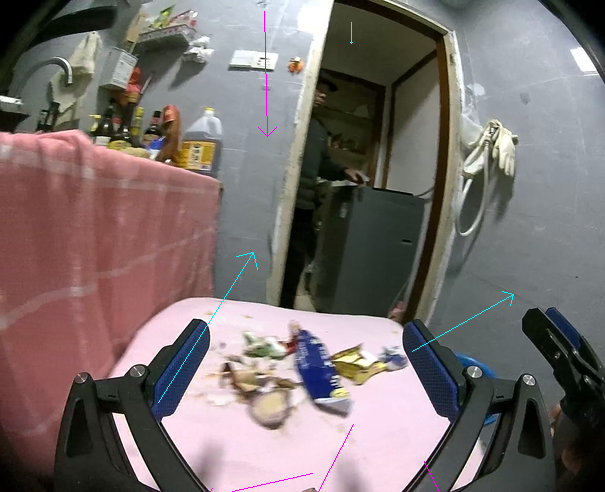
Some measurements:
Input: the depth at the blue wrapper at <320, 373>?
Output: 25.3 cm
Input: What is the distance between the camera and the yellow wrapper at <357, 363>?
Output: 25.8 cm
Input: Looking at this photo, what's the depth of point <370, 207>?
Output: 119.6 cm
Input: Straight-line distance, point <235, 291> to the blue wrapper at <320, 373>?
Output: 63.3 cm
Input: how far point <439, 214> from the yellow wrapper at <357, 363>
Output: 93.2 cm
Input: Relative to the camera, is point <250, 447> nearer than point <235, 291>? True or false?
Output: true
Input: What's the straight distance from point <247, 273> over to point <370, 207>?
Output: 74.8 cm
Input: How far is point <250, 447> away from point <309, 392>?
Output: 9.5 cm
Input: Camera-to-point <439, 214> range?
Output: 93.0 cm
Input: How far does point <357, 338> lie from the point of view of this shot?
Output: 37.8 cm
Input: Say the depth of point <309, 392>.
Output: 22.5 cm
